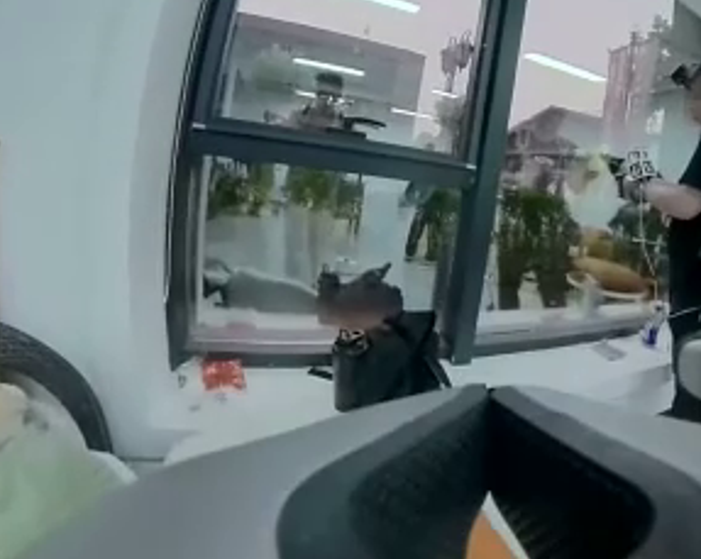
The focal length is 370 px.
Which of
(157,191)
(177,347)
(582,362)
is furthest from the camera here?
(582,362)

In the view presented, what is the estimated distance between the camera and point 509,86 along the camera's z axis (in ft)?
3.334

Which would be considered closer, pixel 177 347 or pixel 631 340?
pixel 177 347

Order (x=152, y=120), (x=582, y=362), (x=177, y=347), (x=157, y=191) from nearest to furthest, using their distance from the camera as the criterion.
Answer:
(x=152, y=120)
(x=157, y=191)
(x=177, y=347)
(x=582, y=362)

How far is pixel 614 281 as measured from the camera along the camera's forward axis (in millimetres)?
1446

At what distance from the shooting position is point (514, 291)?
4.443 ft

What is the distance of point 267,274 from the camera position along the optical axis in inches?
48.73

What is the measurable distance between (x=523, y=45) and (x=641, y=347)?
1451 mm

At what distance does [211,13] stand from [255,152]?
0.404 metres

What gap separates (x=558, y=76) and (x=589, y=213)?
23.73 inches

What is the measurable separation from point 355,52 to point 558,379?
1.336m

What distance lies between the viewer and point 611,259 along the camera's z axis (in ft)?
4.593

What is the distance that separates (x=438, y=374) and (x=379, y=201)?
1.882ft

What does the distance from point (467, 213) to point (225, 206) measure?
0.763m

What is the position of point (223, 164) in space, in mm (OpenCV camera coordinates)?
(-390, -325, 1107)

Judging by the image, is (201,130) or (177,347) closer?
(201,130)

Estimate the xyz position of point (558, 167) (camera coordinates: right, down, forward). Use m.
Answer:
(0.775, -0.423, 1.200)

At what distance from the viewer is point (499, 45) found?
0.974 metres

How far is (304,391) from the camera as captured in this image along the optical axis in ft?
3.692

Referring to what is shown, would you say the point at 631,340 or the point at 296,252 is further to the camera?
the point at 631,340

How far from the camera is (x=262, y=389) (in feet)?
3.653

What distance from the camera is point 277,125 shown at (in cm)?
102.1

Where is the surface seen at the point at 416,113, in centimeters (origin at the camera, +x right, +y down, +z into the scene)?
(18.6, -52.2, 107.9)
